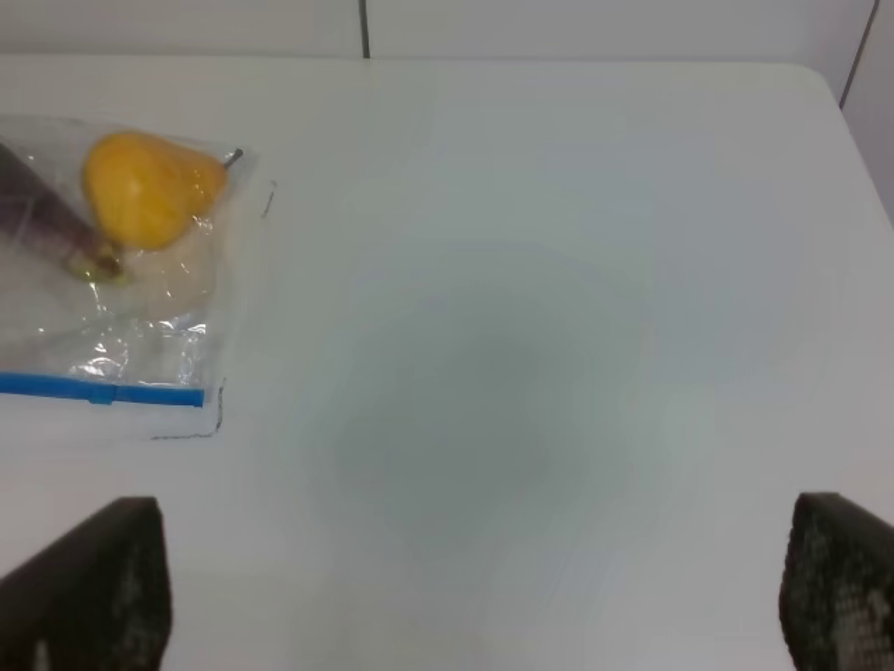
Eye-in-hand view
How far off are the gripper fingertips from the blue zipper strip (centimetres)? Spell it out.
forty-one centimetres
